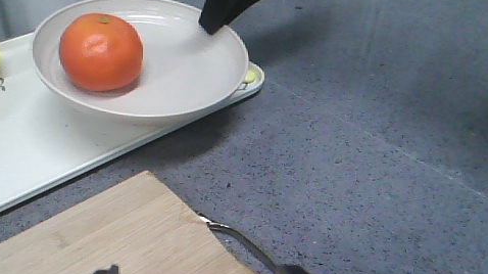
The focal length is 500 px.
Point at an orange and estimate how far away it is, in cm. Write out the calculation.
Location: (101, 50)
Opposite edges: (59, 52), (142, 52)
Span in pixels = 142 - 59 = 83 px
Actual span: about 7.3 cm
Distance = focal length * actual span / span in pixels = 500 * 7.3 / 83 = 44.0 cm
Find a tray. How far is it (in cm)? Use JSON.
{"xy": [31, 143], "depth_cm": 48.5}
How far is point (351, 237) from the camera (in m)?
0.399
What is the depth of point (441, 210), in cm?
42.0
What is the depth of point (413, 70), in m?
0.582
